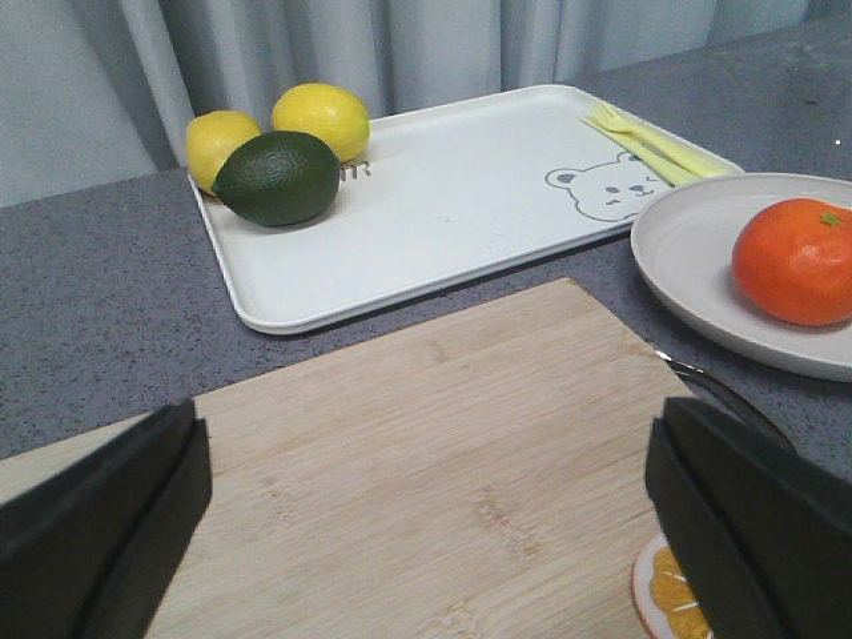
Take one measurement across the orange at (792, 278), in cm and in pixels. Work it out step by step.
Actual size ≈ 6.7 cm
Edges: (792, 200), (792, 322)
Size in the image = 322 - 200 = 122 px
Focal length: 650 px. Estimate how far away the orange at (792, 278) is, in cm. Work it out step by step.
Distance = focal length * actual size / size in the image = 650 * 6.7 / 122 = 35.7 cm
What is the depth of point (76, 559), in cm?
6.9
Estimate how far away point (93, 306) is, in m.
0.41
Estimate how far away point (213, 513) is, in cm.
26.3
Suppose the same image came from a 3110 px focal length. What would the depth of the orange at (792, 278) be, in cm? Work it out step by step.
Distance = focal length * actual size / size in the image = 3110 * 6.7 / 122 = 170.8 cm
